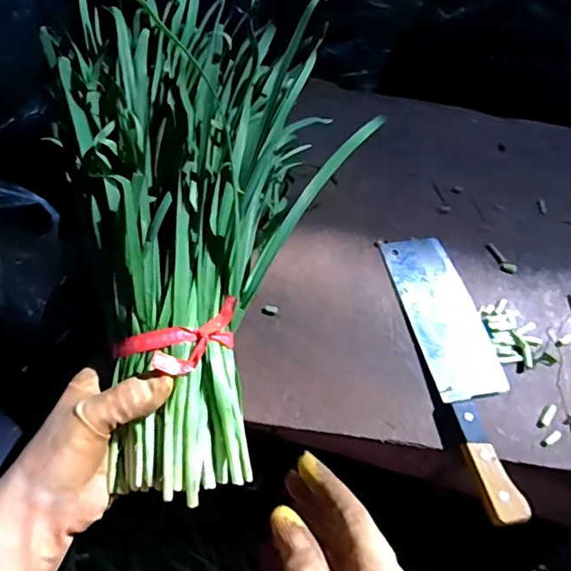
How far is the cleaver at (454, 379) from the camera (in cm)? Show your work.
Edge pixels: (410, 239), (527, 521)
Real span ≈ 29.2 cm
Span in the image = √((527 - 410)² + (521 - 239)²) = 305 px
Focal length ≈ 510 px
Depth = focal length · real span / span in the image = 510 · 29.2 / 305 = 48.8 cm
